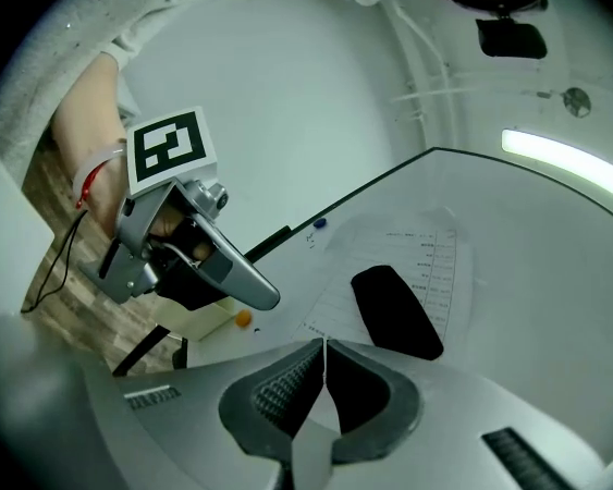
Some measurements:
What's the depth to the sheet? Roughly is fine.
18 cm

